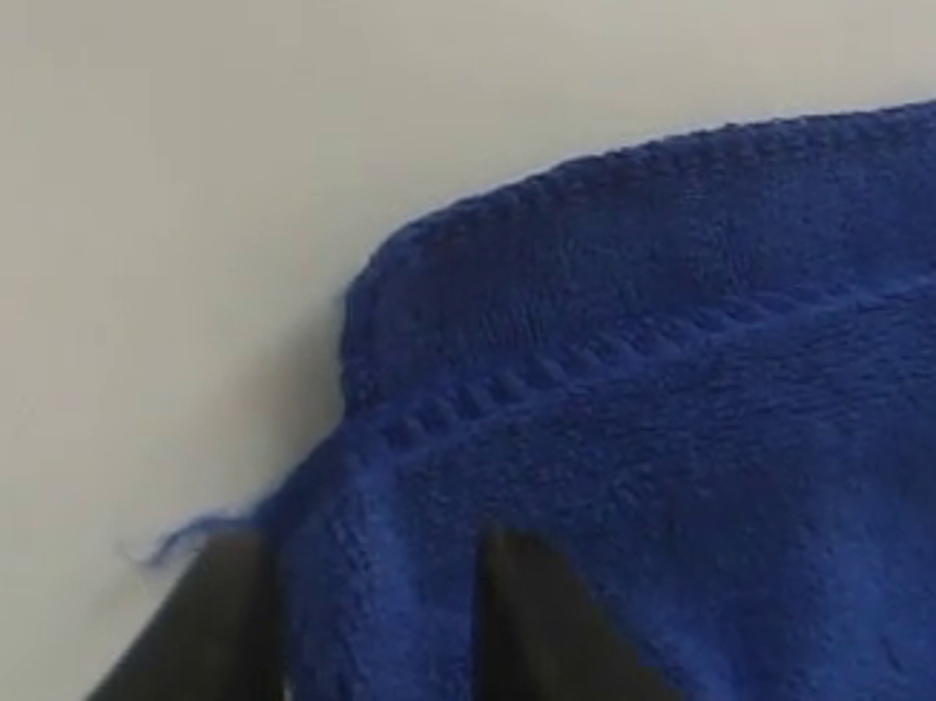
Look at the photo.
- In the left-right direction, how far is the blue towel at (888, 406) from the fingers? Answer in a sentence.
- Laterally, the blue towel lies away from the gripper tips by 6.4 centimetres to the right.
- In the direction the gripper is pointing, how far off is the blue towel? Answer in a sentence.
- The remaining forward travel before the fingers are even with the blue towel is 5.7 centimetres.
